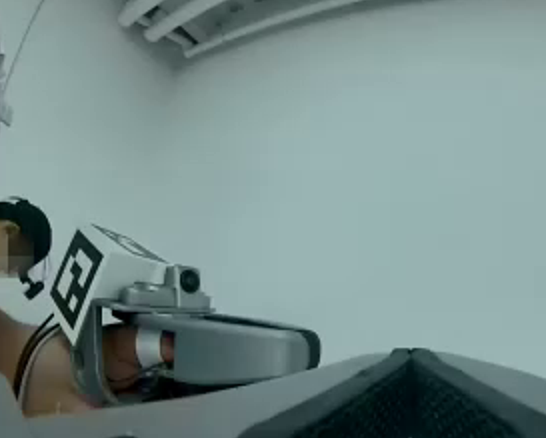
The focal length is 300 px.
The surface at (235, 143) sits 144.1 cm from the camera.
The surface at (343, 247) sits 96.5 cm from the camera.
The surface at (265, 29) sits 161.5 cm from the camera.
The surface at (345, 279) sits 93.5 cm from the camera.
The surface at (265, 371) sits 15.2 cm from the camera.
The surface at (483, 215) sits 69.8 cm from the camera.
